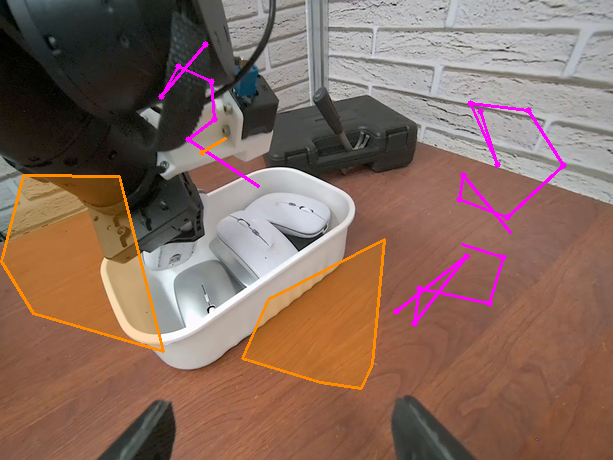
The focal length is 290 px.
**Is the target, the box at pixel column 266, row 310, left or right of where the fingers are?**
left

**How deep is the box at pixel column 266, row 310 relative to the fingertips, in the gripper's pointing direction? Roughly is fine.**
around 6 in

